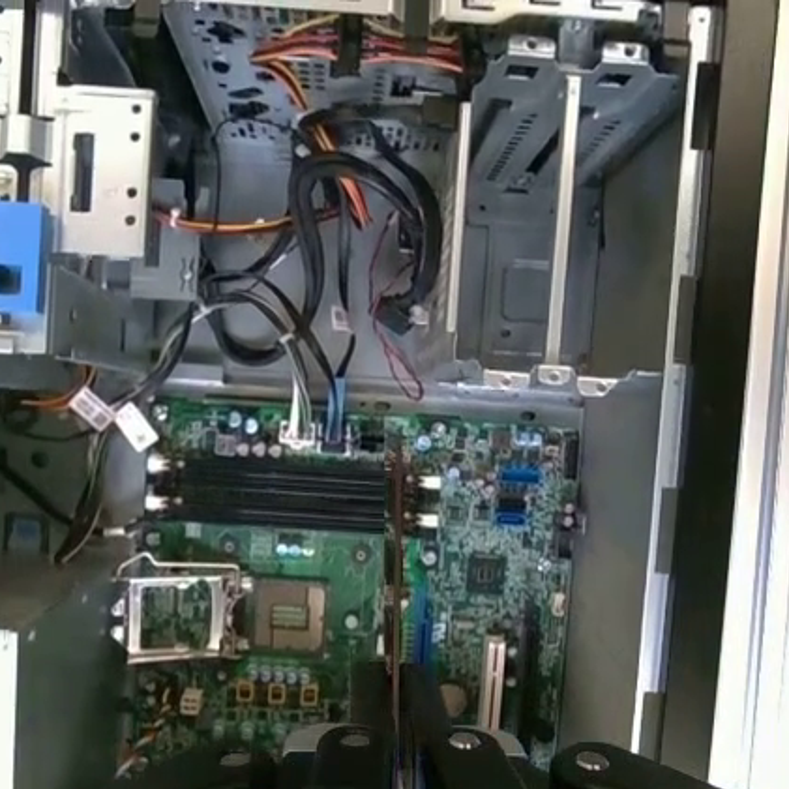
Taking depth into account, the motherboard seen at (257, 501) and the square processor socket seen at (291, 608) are 0.065 metres apart.
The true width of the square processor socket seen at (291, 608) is 0.038 metres.
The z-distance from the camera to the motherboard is 0.414 metres.
